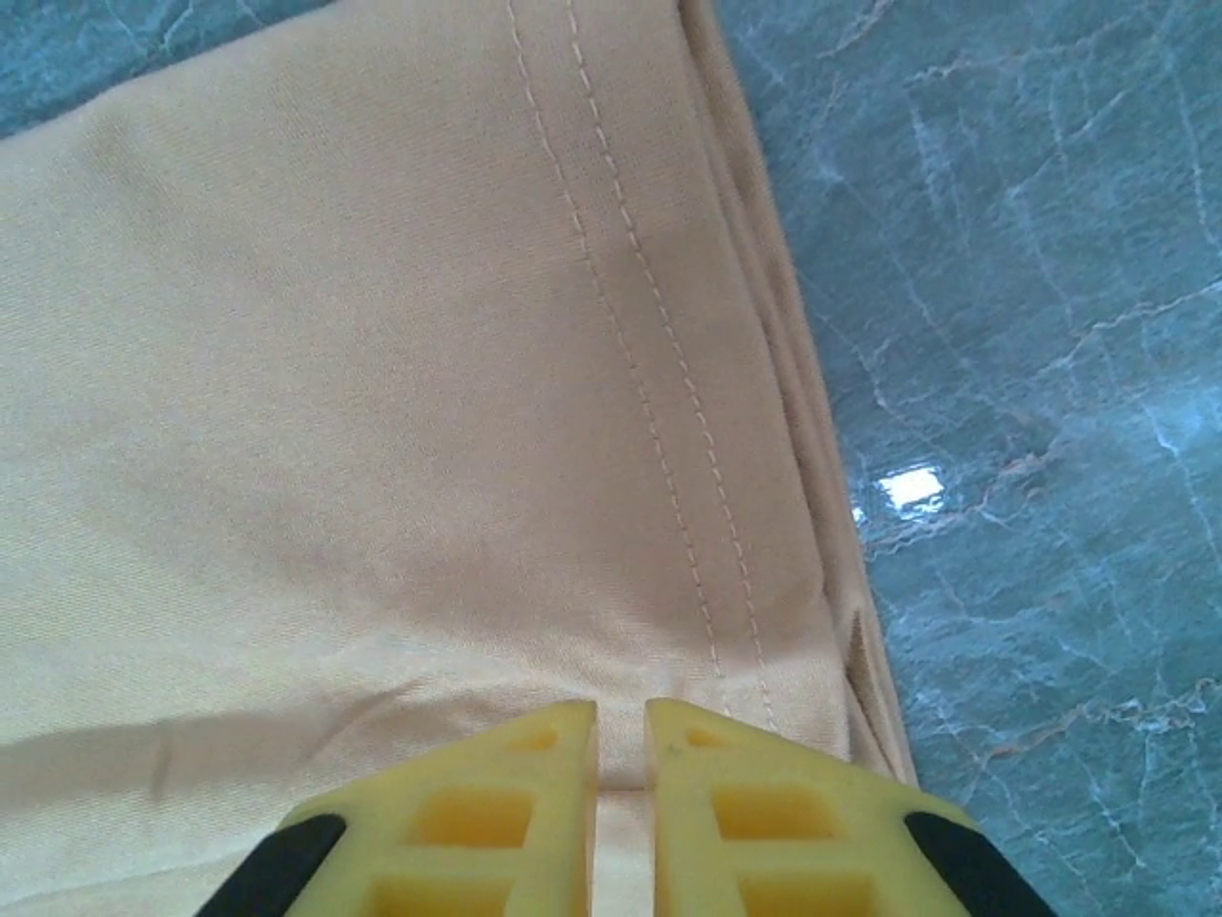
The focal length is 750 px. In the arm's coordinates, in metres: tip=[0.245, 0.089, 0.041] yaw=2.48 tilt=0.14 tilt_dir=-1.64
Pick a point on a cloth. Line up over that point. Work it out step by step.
Cloth: pixel (417, 421)
Going straight down, the gripper lands at: (633, 627)
Gap right in the picture: about -0.032 m
Gap up in the picture: about 0.032 m
Picture right, in the arm's axes = (cos(yaw), sin(yaw)) = (cos(2.48), sin(2.48)) = (-0.789, 0.614)
Picture up, in the arm's axes = (-sin(yaw), cos(yaw)) = (-0.614, -0.789)
Move = gap right * picture right + gap up * picture up = -0.032 * (-0.789, 0.614) + 0.032 * (-0.614, -0.789) = (0.006, -0.045) m
Target = tip + move = (0.245, 0.089) + (0.006, -0.045) = (0.251, 0.044) m
Distance to move = sqrt(0.006^2 + (-0.045)^2) = 0.045 m
Already lined up (within 0.02 m)? 0.045 >= 0.02, so no
